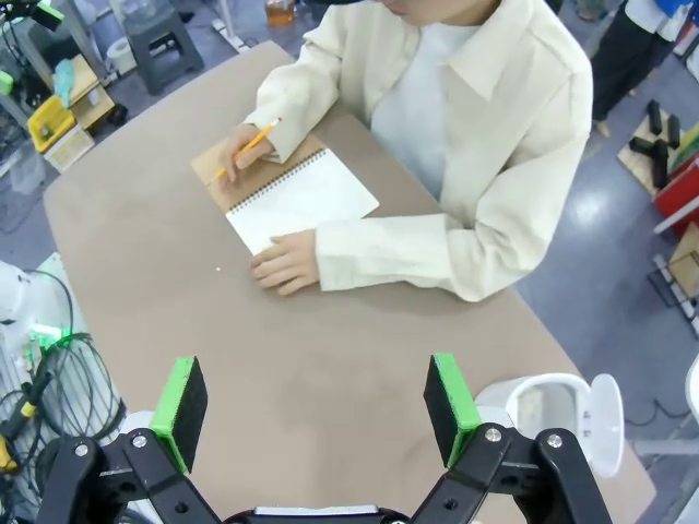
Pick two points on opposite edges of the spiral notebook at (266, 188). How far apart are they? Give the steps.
Physical size ≈ 21.9 cm
Edges: (218, 205), (342, 162)
Size in pixels = sqrt((342 - 218)^2 + (205 - 162)^2) = 131 px
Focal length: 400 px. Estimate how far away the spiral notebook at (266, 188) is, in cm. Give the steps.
Depth = focal length * physical size / size in pixels = 400 * 21.9 / 131 = 66.9 cm
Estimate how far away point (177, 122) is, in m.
0.69
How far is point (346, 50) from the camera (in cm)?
61.5
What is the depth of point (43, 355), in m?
0.64
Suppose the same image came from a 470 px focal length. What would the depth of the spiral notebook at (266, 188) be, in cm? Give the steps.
Depth = focal length * physical size / size in pixels = 470 * 21.9 / 131 = 78.6 cm
